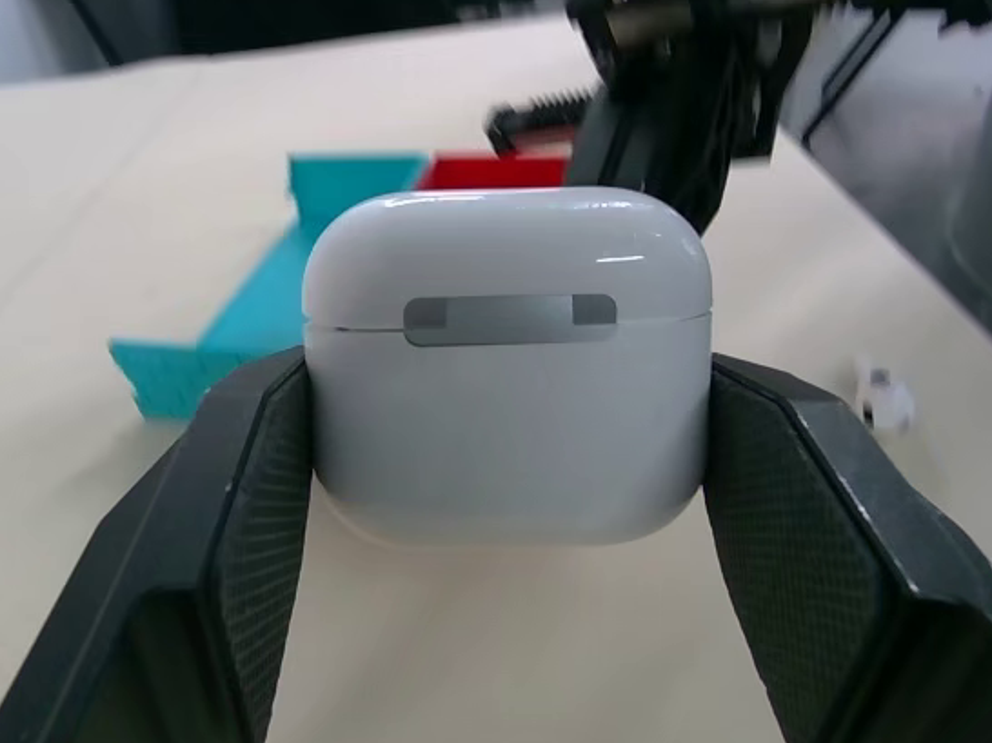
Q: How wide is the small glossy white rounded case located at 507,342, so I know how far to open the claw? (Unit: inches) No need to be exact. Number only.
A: 2
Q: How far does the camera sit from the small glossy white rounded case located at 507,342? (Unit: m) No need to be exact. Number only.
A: 0.09
